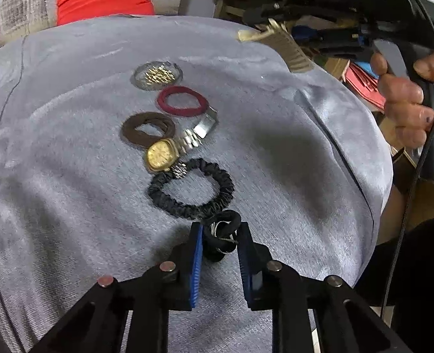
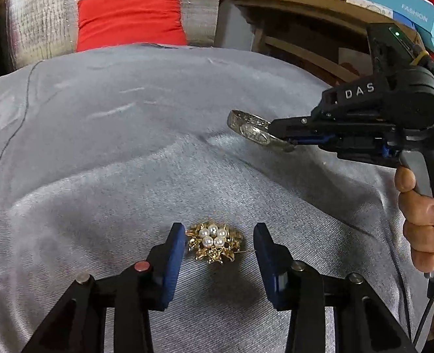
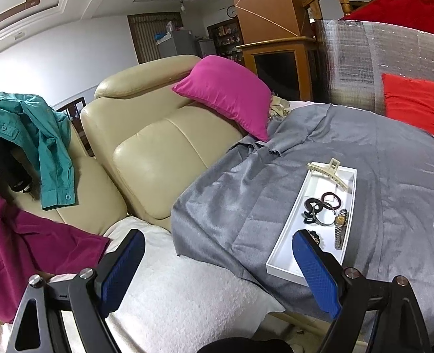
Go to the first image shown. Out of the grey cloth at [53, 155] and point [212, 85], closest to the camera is the grey cloth at [53, 155].
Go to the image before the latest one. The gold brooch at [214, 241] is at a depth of 0.12 m.
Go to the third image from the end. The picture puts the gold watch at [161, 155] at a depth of 0.15 m.
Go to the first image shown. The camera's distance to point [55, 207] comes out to 0.12 m.
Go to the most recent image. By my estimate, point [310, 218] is 0.42 m from the camera.
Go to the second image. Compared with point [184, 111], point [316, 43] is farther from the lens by 0.41 m.
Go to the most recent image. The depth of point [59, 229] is 0.44 m.
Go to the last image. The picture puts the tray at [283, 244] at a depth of 0.39 m.
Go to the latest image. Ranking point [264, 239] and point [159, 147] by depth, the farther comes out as point [159, 147].
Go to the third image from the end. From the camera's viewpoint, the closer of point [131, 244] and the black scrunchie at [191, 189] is point [131, 244].
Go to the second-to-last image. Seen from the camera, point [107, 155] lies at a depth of 0.18 m.
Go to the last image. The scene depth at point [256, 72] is 1.14 m.
